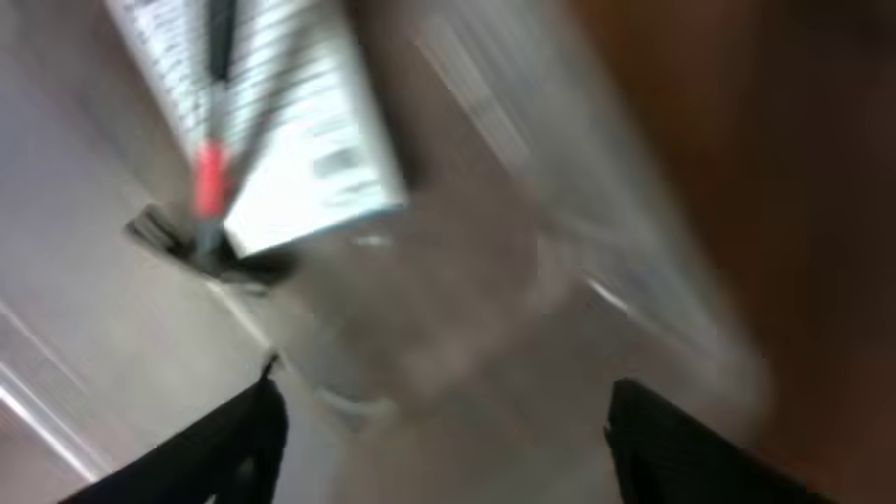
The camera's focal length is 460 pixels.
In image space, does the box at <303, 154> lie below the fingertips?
No.

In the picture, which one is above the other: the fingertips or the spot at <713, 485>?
In the picture, the fingertips are above the spot at <713, 485>.

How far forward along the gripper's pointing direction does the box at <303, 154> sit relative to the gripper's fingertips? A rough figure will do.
About 11cm along the axis.

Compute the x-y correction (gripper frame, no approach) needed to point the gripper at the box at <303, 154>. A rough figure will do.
The alignment correction needed for the box at <303, 154> in gripper coordinates is 6cm left and 3cm up.

